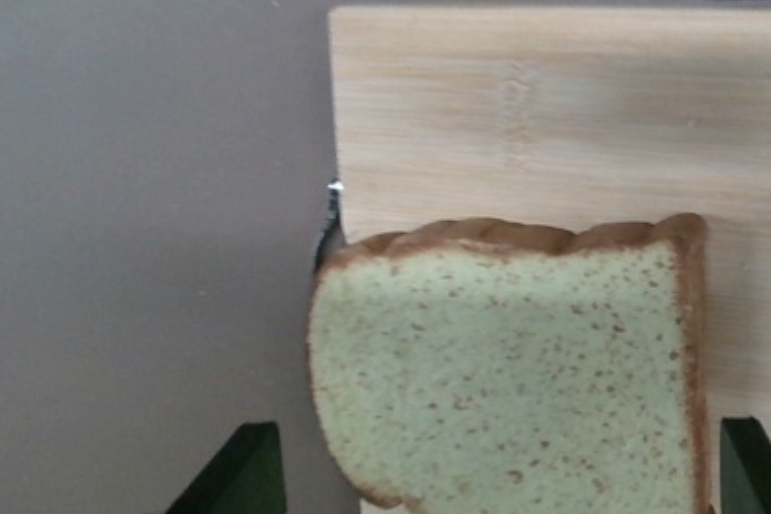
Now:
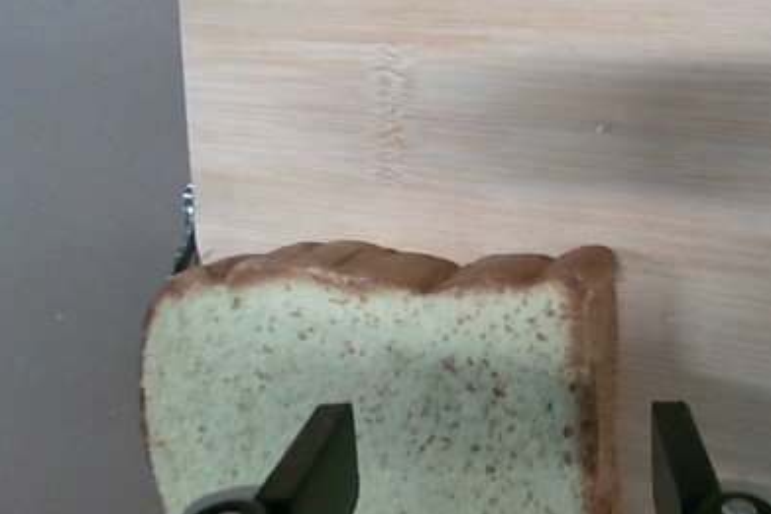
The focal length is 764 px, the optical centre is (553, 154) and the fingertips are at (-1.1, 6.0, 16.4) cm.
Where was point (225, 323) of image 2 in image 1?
[384, 287]
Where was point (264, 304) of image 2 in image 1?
[419, 270]
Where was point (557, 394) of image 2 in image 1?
[666, 327]
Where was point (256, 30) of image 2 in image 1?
[400, 50]
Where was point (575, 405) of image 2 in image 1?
[680, 334]
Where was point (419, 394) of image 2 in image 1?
[553, 334]
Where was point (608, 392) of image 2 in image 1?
[701, 325]
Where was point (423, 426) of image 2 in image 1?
[555, 359]
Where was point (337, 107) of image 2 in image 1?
[470, 111]
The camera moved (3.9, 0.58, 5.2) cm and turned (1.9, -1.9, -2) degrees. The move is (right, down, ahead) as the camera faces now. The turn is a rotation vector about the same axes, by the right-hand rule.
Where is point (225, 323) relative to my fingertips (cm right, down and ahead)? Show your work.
Match in image 1: (384, 287)
Lens distortion: small
Without the rotation = (384, 287) rotated by (-1.9, 1.9, 2) degrees = (404, 307)
Disparity in x = 404 − 225 = 179 px
Pixels from centre = 404 − 553 = -149 px
Depth = (focal length × move right − pixels from centre × move ahead) ÷ disparity = (764 × 3.9 − (-149) × 5.2) ÷ 179 = (2979.6 − (-774.8)) ÷ 179 = 3754.4 ÷ 179 = 21.0 cm
Right of the camera = (x − centre x) × depth ÷ focal length = (225 − 553) × 21.0 ÷ 764 = -9.0 cm
Down from the camera = (y − centre y) × depth ÷ focal length = (323 − 154) × 21.0 ÷ 764 = 4.6 cm
From the fingertips = (right, down, depth) − fingertips = (-9.0, 4.6, 21.0) − (-1.1, 6.0, 16.4) = (-7.9, -1.4, 4.6) cm
Would closing now pinch that exact spot? no
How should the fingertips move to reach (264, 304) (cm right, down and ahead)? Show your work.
Match in image 1: (419, 270)
Lens distortion: small
Without the rotation = (419, 270) rotated by (-1.9, 1.9, 2) degrees = (440, 291)
Disparity in x = 440 − 264 = 176 px
Pixels from centre = 440 − 553 = -113 px
Depth = (focal length × move right − pixels from centre × move ahead) ÷ disparity = (764 × 3.9 − (-113) × 5.2) ÷ 176 = (2979.6 − (-587.6)) ÷ 176 = 3567.2 ÷ 176 = 20.3 cm
Right of the camera = (x − centre x) × depth ÷ focal length = (264 − 553) × 20.3 ÷ 764 = -7.7 cm
Down from the camera = (y − centre y) × depth ÷ focal length = (304 − 154) × 20.3 ÷ 764 = 4.0 cm
From the fingertips = (right, down, depth) − fingertips = (-7.7, 4.0, 20.3) − (-1.1, 6.0, 16.4) = (-6.6, -2.0, 3.9) cm
Would closing now pinch that exact spot? no
